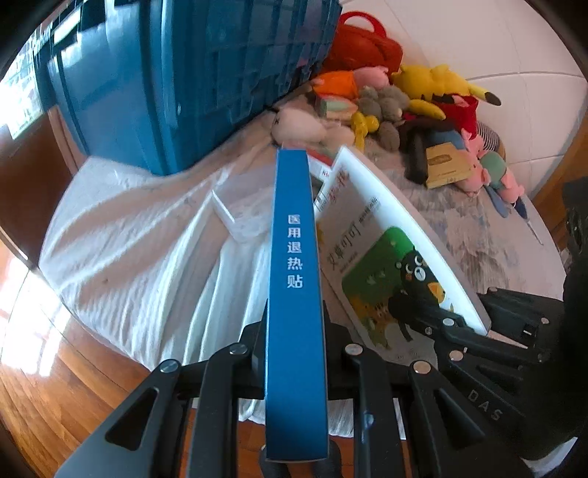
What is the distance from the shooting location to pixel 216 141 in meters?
0.26

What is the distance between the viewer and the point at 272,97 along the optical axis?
0.882ft

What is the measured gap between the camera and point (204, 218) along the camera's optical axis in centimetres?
20.7

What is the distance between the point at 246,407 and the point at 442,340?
0.14 meters

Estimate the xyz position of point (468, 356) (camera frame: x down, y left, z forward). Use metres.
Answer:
(0.049, -0.080, 0.071)

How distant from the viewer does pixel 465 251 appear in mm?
264

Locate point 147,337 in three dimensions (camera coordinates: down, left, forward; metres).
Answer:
(0.073, 0.120, 0.146)

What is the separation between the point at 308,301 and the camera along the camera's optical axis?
8.3 cm

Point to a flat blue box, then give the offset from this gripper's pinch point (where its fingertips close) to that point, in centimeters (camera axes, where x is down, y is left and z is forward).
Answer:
(294,257), offset (-3.1, -0.1, -3.5)

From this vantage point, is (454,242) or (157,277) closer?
(157,277)

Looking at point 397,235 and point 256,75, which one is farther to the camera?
point 256,75

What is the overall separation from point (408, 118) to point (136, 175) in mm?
498

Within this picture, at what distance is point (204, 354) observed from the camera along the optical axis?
5.81 inches

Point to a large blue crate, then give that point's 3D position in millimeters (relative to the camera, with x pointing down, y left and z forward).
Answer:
(184, 74), at (-127, 80, 113)

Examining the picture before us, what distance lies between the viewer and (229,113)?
18.8cm

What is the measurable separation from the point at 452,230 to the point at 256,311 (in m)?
0.30

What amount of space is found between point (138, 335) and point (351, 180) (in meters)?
0.21

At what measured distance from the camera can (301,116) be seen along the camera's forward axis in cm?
27.6

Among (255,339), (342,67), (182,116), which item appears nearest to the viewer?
(255,339)

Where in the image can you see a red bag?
(364, 44)

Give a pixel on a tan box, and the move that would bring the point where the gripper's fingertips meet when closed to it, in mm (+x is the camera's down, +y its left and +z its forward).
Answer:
(445, 165), offset (-183, -271, 186)
